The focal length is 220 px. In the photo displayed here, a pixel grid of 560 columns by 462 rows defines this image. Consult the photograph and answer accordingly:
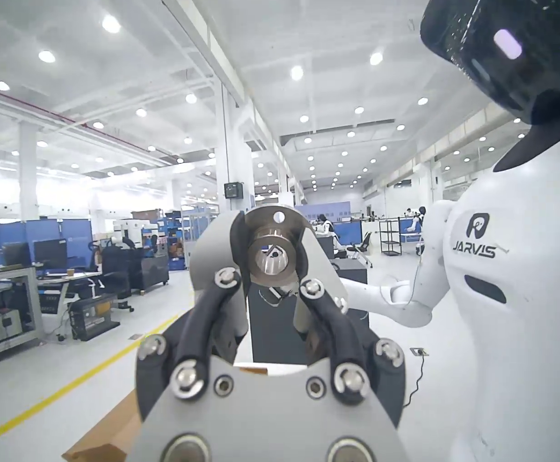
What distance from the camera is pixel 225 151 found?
4.15m

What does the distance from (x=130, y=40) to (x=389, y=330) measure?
188.78 inches

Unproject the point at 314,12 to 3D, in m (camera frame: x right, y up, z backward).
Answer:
(0.463, 2.920, -2.789)

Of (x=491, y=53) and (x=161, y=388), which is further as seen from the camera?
(x=491, y=53)

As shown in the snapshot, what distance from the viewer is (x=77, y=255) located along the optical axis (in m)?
3.85

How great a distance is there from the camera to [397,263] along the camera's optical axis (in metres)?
5.25

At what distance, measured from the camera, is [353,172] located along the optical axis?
23.016 feet

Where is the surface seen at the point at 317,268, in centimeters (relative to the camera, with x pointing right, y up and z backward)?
(1.7, -1.7, -10.2)

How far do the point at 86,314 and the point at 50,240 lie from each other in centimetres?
99.1

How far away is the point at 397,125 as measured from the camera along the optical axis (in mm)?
5985

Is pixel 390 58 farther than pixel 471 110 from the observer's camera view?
No

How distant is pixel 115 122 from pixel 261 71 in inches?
131.49

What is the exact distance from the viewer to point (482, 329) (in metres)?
0.27

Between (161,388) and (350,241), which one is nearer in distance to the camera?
(161,388)

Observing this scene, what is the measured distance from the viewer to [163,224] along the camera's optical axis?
5808 mm

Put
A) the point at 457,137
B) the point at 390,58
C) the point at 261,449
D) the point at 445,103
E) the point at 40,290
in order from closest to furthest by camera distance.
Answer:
the point at 261,449 < the point at 40,290 < the point at 390,58 < the point at 445,103 < the point at 457,137

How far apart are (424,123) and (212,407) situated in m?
7.71

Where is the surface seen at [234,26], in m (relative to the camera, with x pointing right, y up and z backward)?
(-0.622, 2.832, -2.880)

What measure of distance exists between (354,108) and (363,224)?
3116mm

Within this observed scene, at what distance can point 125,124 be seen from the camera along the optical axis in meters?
4.56

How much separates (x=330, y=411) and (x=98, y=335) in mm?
3522

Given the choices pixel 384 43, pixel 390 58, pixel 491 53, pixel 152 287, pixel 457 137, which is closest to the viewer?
pixel 491 53

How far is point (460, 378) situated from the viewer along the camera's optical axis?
1.49 metres
